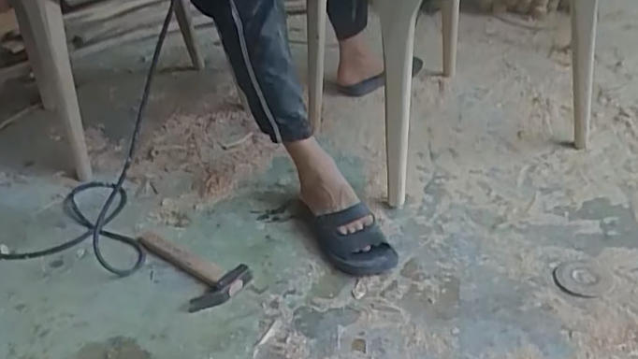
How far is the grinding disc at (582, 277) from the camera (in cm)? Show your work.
Edges: (553, 280), (613, 277)
Physical span parallel to the image plane ≈ 10.2 cm
Span in the image = √((613 − 553)² + (280 − 277)²) = 60 px
Focal length ≈ 600 px
Depth = focal length × physical span ÷ span in the image = 600 × 10.2 ÷ 60 = 102.0 cm
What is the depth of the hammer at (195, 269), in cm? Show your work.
Edges: (137, 239), (252, 279)
Physical span parallel to the image plane ≈ 22.8 cm
Span in the image = √((252 − 137)² + (279 − 239)²) = 122 px
Depth = focal length × physical span ÷ span in the image = 600 × 22.8 ÷ 122 = 112.1 cm
